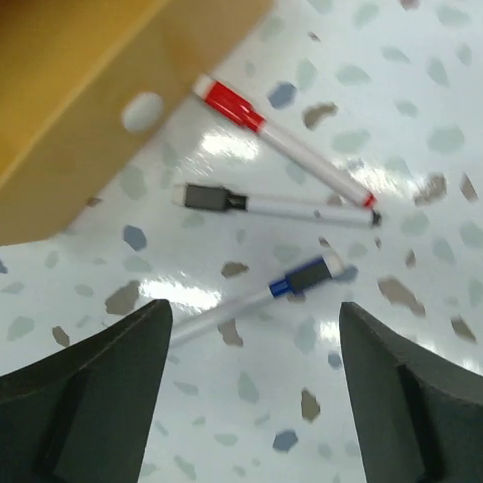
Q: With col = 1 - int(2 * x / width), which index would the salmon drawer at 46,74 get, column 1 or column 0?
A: column 1
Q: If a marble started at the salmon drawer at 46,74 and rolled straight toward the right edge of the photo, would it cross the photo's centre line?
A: yes
